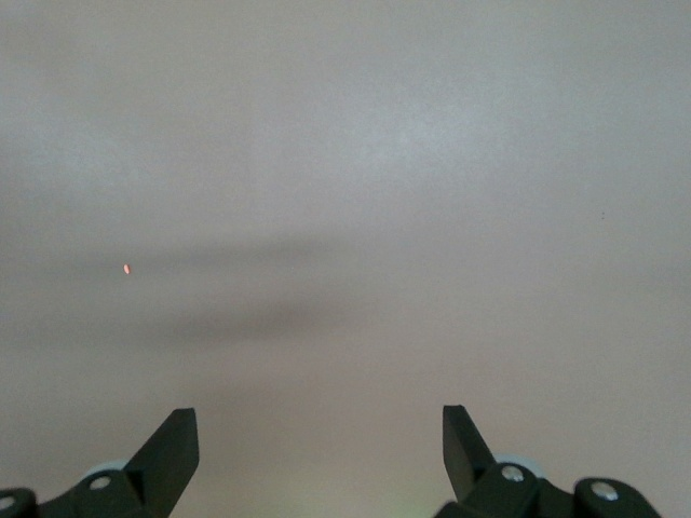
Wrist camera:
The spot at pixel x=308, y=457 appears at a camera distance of 63.9 cm.
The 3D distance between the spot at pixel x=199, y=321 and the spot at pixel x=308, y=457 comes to 26.7 cm.
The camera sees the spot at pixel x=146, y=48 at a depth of 52.7 cm.
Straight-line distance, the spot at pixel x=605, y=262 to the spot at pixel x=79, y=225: 73.2 cm.
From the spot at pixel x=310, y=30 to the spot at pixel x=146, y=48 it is 21.0 cm.
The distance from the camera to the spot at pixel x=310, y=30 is 52.4 cm.
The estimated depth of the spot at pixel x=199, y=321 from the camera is 59.8 cm.
